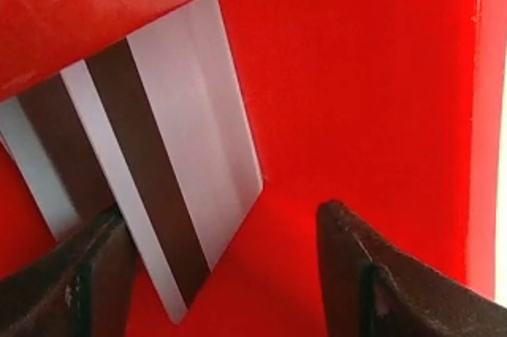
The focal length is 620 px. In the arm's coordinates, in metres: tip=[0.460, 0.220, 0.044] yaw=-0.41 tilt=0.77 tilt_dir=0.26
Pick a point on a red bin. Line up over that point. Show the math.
Red bin: at (379, 27)
Going straight down, the gripper lands at: (186, 185)
Offset right in the picture ≈ 0.009 m
Offset up in the picture ≈ 0.051 m
Picture right, in the arm's axes = (cos(yaw), sin(yaw)) = (cos(-0.41), sin(-0.41)) = (0.917, -0.399)
Picture up, in the arm's axes = (-sin(yaw), cos(yaw)) = (0.399, 0.917)
Move = offset right · picture right + offset up · picture up = 0.009 · (0.917, -0.399) + 0.051 · (0.399, 0.917) = (0.029, 0.043) m
New position = tip + move = (0.460, 0.220) + (0.029, 0.043) = (0.489, 0.263) m
Distance to move = √(0.029² + 0.043²) = 0.052 m
Lined up before the move (within 0.02 m)? 0.052 ≥ 0.02, so no
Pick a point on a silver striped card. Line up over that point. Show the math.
Silver striped card: at (173, 122)
Going straight down, the gripper lands at: (186, 185)
Offset right in the picture ≈ -0.003 m
Offset up in the picture ≈ 0.019 m
Picture right, in the arm's axes = (cos(yaw), sin(yaw)) = (cos(-0.41), sin(-0.41)) = (0.917, -0.399)
Picture up, in the arm's axes = (-sin(yaw), cos(yaw)) = (0.399, 0.917)
Move = offset right · picture right + offset up · picture up = -0.003 · (0.917, -0.399) + 0.019 · (0.399, 0.917) = (0.005, 0.019) m
New position = tip + move = (0.460, 0.220) + (0.005, 0.019) = (0.465, 0.239) m
Distance to move = √(0.005² + 0.019²) = 0.01965 m
Lined up before the move (within 0.02 m)? 0.01965 < 0.02, so yes
